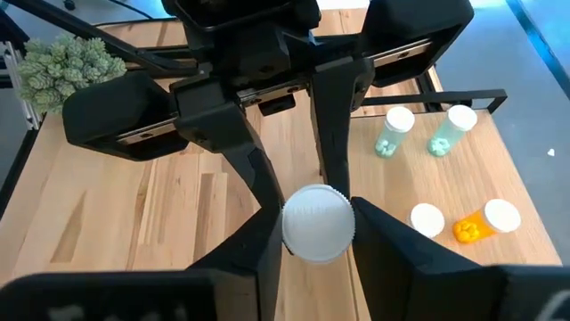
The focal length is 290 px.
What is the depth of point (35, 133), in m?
0.534
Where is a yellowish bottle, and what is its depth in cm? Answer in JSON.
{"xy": [493, 219], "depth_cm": 22.7}
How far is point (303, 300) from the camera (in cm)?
39.3
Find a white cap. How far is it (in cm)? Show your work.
Location: (317, 209)
Edge pixels: (318, 185), (318, 262)
Size in pixels = 262 − 185 = 77 px
Actual size ≈ 2.6 cm
Distance = focal length × actual size ÷ size in pixels = 290 × 2.6 ÷ 77 = 9.8 cm
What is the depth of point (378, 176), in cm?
31.4
